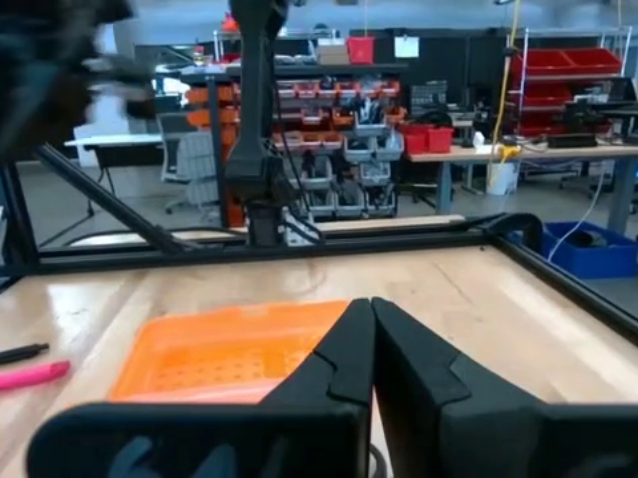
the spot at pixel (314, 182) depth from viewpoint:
2297 millimeters
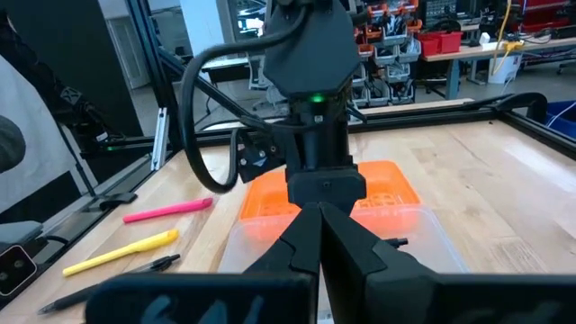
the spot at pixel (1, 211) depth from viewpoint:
1759 millimeters
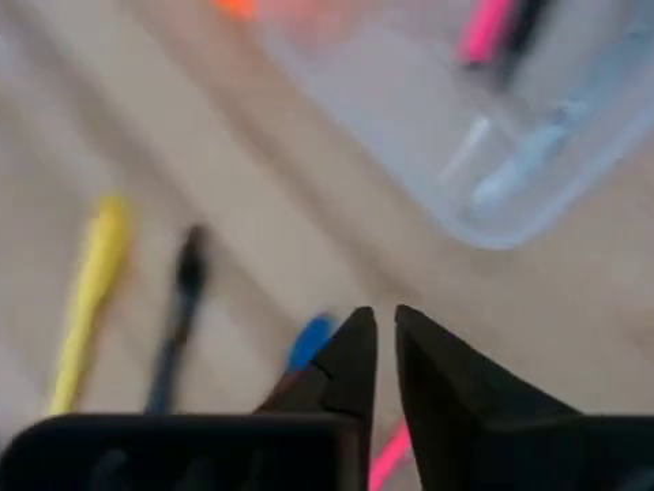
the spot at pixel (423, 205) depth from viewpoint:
175 millimeters
